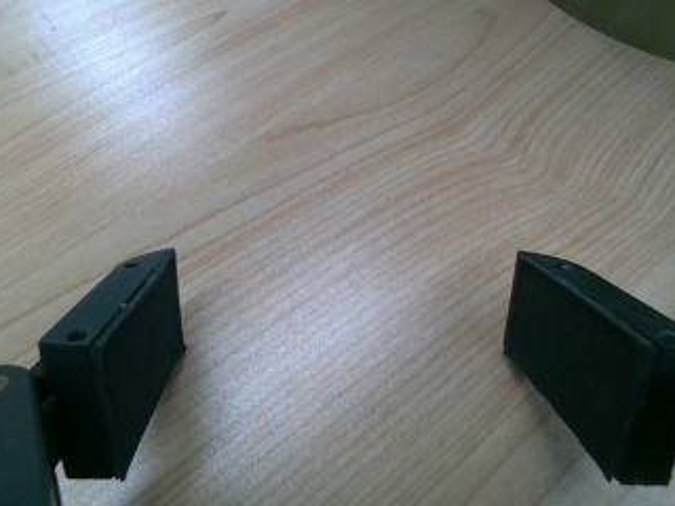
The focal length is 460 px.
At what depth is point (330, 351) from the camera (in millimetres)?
104

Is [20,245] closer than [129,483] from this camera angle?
No

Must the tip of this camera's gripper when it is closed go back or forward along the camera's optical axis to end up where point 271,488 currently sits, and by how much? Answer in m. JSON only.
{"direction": "back", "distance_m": 0.024}

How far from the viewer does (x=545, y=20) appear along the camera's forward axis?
0.167 m

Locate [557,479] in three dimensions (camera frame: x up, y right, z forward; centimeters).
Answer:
(-4.6, 4.4, 9.5)

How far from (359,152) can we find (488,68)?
5.7 cm

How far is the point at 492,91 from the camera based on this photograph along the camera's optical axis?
0.148 m

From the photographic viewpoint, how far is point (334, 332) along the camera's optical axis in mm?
106

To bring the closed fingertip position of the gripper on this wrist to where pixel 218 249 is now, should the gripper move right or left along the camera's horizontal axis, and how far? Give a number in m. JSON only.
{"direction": "left", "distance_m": 0.031}

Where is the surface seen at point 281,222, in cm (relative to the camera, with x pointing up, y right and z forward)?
(0.8, -1.5, 11.9)

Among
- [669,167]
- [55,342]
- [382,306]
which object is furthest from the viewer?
[669,167]

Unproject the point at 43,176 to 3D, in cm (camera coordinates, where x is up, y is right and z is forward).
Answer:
(2.2, -8.2, 12.1)

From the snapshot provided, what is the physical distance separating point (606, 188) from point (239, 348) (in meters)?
0.108

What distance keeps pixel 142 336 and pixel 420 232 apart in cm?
7.4

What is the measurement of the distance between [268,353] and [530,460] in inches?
2.31

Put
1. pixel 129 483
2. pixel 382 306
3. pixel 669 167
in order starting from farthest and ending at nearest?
pixel 669 167, pixel 382 306, pixel 129 483

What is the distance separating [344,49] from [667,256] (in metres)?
0.111

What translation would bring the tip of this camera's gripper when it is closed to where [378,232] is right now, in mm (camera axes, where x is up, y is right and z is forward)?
(13, 9, 6)

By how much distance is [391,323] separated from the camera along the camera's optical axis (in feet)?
0.355

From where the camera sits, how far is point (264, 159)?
129 mm

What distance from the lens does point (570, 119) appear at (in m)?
0.144

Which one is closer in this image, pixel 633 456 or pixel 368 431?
pixel 633 456

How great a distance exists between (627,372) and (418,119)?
0.095 m

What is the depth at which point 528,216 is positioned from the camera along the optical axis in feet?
0.412

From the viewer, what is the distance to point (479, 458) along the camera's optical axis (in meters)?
0.096

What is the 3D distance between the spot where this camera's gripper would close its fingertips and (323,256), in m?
0.008

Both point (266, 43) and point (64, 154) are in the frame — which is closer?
point (64, 154)
